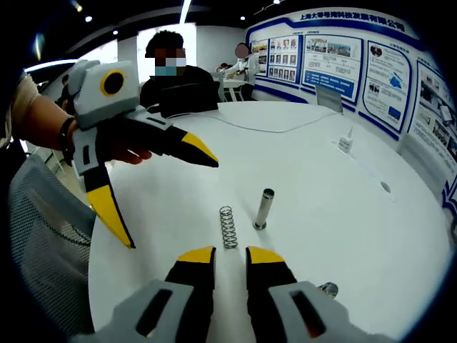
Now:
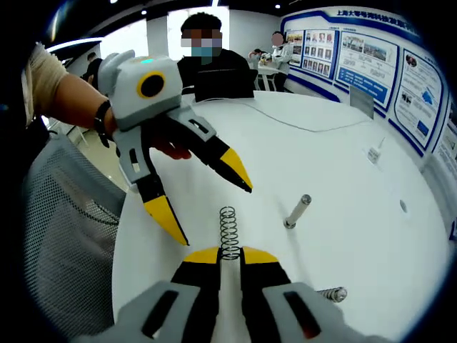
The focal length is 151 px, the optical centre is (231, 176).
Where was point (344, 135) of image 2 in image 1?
[312, 132]
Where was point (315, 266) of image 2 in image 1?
[297, 265]
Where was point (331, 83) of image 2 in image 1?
[298, 88]
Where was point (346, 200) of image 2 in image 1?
[321, 192]
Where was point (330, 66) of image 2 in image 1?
[295, 70]
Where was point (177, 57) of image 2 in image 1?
[146, 78]
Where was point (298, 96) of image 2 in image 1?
[262, 103]
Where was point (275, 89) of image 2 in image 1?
[242, 100]
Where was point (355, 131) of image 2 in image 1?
[324, 126]
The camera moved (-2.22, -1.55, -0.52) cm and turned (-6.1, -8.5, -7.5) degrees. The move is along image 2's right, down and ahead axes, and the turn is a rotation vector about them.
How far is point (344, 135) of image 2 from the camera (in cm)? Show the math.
Match in image 1: (312, 132)
Lens distortion: too large to triangulate
Depth by eye ≈ 36.7 cm
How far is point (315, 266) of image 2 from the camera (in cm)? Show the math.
Match in image 1: (297, 265)
Lens distortion: too large to triangulate
Depth by eye ≈ 13.7 cm
